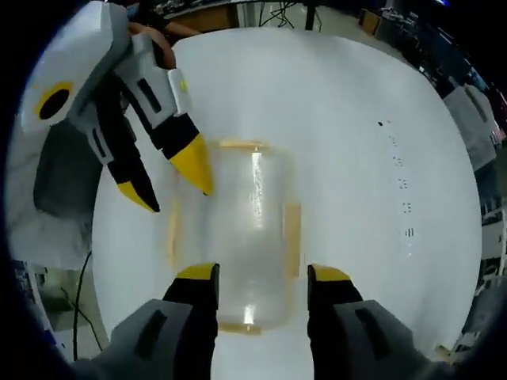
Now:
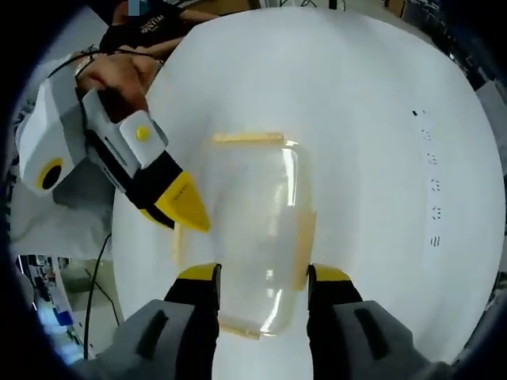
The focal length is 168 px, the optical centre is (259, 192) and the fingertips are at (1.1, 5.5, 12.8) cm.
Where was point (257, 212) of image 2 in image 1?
[247, 213]
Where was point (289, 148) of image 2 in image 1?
[273, 152]
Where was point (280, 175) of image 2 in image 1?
[266, 176]
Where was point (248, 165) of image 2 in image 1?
[236, 167]
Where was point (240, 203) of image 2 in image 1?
[230, 204]
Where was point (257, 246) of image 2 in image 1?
[248, 246]
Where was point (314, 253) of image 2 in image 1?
[302, 250]
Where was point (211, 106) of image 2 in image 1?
[198, 114]
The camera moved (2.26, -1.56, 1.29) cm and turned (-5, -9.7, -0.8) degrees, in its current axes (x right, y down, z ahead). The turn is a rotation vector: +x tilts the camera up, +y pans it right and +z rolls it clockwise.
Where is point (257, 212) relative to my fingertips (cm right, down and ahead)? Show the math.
Match in image 1: (247, 213)
Lens distortion: small
Without the rotation = (247, 213) rotated by (5, 9.7, 0.8) degrees = (275, 198)
Shift in x = 275 - 257 = 18 px
Pixels from centre = 275 - 259 = 16 px
Depth = (focal length * move right - pixels from centre * move ahead) / shift = (168 * 2.26 - 16 * 1.29) / 18 = (379.68 - 20.64) / 18 = 359.04 / 18 = 19.9 cm
Right of the camera = (x - centre x) * depth / focal length = (257 - 259) * 19.9 / 168 = -0.2 cm
Down from the camera = (y - centre y) * depth / focal length = (212 - 192) * 19.9 / 168 = 2.4 cm
From the fingertips = (right, down, depth) - fingertips = (-0.2, 2.4, 19.9) - (1.1, 5.5, 12.8) = (-1.3, -3.1, 7.1) cm
Is that point where the fingertips would close? no
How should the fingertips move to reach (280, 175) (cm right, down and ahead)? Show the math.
Match in image 1: (266, 176)
Lens distortion: small
Without the rotation = (266, 176) rotated by (5, 9.7, 0.8) degrees = (296, 161)
Shift in x = 296 - 280 = 16 px
Pixels from centre = 296 - 259 = 37 px
Depth = (focal length * move right - pixels from centre * move ahead) / shift = (168 * 2.26 - 37 * 1.29) / 16 = (379.68 - 47.73) / 16 = 331.95 / 16 = 20.7 cm
Right of the camera = (x - centre x) * depth / focal length = (280 - 259) * 20.7 / 168 = 2.6 cm
Down from the camera = (y - centre y) * depth / focal length = (175 - 192) * 20.7 / 168 = -2.1 cm
From the fingertips = (right, down, depth) - fingertips = (2.6, -2.1, 20.7) - (1.1, 5.5, 12.8) = (1.5, -7.6, 7.9) cm
Is that point where the fingertips would close? no
